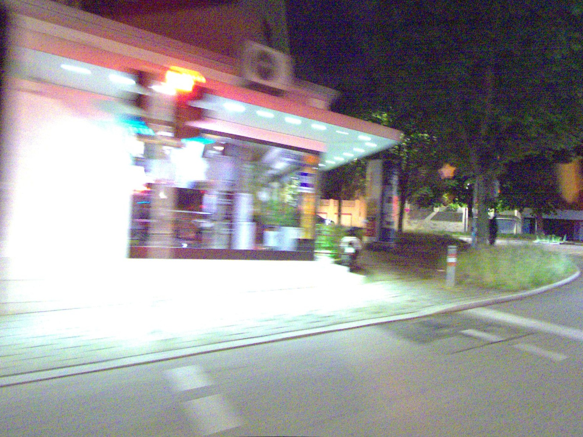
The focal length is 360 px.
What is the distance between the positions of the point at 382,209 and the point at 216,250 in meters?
11.1

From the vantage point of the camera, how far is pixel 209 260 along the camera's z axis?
635cm

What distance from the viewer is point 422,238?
2025 centimetres

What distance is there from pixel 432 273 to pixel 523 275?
6.26 ft

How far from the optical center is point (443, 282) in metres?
7.98

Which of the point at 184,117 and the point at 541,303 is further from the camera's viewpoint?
the point at 541,303

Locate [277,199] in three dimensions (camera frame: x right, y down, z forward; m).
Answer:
(-0.47, -0.60, 11.50)

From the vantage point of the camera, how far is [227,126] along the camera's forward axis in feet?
21.5

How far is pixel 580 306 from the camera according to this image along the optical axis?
6580 mm

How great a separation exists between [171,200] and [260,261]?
1987mm

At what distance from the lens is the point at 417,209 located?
147ft

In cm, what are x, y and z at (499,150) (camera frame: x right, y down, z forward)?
(752, -236, 1327)

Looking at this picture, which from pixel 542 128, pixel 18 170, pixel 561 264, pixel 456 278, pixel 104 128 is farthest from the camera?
pixel 542 128

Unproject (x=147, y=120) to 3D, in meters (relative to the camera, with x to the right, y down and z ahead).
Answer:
(-1.74, -1.13, 4.27)

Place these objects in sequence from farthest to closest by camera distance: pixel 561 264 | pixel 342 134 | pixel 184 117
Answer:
1. pixel 561 264
2. pixel 342 134
3. pixel 184 117

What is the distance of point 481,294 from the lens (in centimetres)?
696

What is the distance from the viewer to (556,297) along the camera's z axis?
24.1 ft

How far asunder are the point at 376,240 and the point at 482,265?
23.7ft

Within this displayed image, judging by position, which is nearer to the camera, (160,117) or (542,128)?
(160,117)

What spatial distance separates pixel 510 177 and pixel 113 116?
34913 mm

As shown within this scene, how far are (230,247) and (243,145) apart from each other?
199 cm

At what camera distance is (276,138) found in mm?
6985

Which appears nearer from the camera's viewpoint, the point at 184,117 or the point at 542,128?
the point at 184,117
